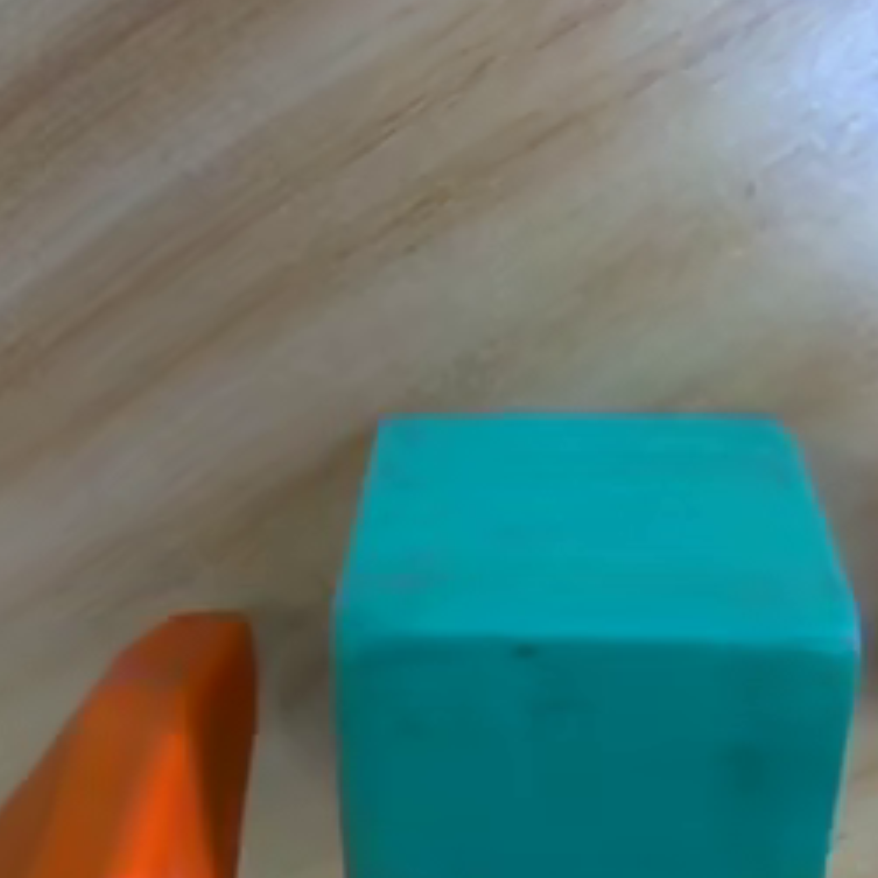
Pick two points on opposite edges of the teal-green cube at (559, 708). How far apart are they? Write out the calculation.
Actual size ~ 3.9 cm
Opposite edges: (337, 708), (851, 708)
Size in pixels = 851 - 337 = 514 px
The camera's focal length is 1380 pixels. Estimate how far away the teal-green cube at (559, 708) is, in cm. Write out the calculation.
Distance from the camera = focal length * actual size / size in pixels = 1380 * 3.9 / 514 = 10.5 cm
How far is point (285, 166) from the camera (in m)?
0.126
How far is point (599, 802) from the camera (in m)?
0.108
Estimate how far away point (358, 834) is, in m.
0.111
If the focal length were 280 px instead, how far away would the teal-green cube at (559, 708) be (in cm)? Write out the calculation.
Distance from the camera = focal length * actual size / size in pixels = 280 * 3.9 / 514 = 2.1 cm
